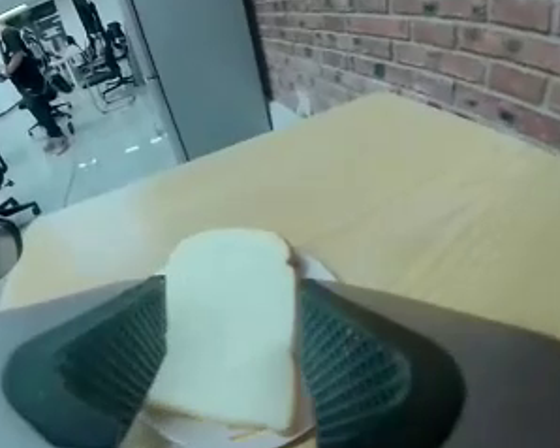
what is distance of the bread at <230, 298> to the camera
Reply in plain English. Roughly 0.185 m.
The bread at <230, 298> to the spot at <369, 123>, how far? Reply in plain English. Around 0.328 m.
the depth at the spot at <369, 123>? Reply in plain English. Roughly 0.396 m.
